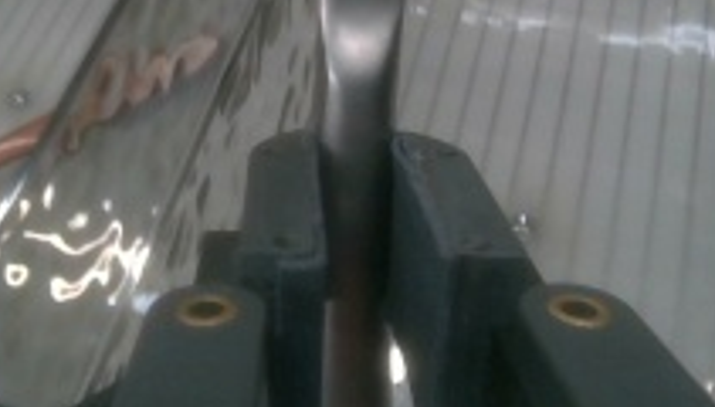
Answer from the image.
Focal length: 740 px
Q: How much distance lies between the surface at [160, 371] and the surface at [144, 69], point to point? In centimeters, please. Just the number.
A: 15.9
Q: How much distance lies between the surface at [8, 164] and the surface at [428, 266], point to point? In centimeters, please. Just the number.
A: 21.8
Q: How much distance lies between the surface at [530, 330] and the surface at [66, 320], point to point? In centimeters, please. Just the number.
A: 16.3
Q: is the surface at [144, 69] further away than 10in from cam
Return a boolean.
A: False
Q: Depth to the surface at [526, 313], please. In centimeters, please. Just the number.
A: 7.0
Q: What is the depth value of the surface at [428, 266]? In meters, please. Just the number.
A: 0.079
